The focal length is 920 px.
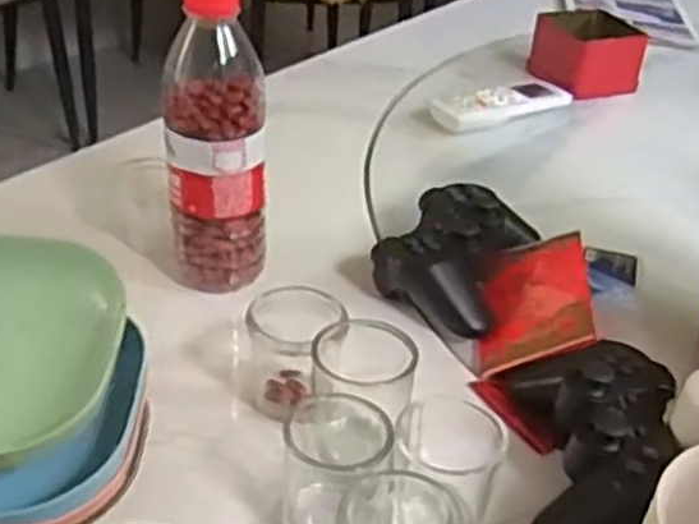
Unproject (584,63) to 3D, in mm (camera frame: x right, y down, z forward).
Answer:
(244, -205, 952)

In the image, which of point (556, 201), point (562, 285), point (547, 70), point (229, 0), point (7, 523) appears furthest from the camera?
point (547, 70)

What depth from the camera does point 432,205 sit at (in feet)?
2.249

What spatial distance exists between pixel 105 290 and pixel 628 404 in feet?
0.947

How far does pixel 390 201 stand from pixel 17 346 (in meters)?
0.352

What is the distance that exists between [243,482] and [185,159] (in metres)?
0.206

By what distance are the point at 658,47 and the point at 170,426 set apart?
0.864m

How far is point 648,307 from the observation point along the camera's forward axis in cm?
61.9

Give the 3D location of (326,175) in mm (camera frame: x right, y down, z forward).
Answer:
(-18, -71, 771)

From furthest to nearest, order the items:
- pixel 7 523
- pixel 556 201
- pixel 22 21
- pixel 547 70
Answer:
pixel 22 21 → pixel 547 70 → pixel 556 201 → pixel 7 523

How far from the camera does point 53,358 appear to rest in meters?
0.497

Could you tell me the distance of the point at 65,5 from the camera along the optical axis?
7.449 feet

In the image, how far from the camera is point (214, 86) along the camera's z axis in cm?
57.7

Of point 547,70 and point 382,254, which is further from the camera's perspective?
point 547,70

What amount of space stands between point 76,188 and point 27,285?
0.233m

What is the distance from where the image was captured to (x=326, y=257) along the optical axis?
68.8 centimetres

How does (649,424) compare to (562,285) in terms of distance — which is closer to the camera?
(649,424)

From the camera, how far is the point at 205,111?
57.4cm

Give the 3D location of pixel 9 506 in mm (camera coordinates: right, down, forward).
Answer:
(-163, 118, 447)

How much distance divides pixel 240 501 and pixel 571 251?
1.000ft

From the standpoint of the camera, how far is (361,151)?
0.822m

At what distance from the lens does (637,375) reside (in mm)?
516

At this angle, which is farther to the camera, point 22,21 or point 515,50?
point 22,21
